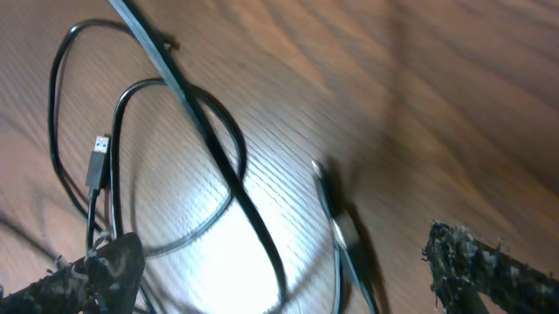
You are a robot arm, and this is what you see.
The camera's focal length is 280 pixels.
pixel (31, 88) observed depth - 0.239m
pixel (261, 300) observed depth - 0.170m
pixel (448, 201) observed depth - 0.133m
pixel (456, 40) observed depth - 0.130m
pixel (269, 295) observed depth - 0.168m
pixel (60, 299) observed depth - 0.062m
